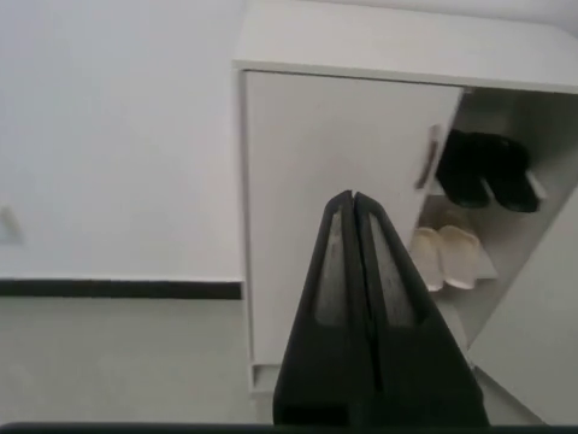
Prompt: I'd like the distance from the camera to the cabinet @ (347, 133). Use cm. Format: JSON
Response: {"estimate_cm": 42.7}

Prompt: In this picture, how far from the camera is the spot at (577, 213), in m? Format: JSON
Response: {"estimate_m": 0.519}

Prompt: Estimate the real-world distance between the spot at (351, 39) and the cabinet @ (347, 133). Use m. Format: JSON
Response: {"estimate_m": 0.111}

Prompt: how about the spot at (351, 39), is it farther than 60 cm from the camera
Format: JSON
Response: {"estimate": false}

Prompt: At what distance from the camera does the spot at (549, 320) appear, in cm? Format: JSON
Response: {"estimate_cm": 61.6}

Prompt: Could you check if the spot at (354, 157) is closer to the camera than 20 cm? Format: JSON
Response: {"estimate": false}

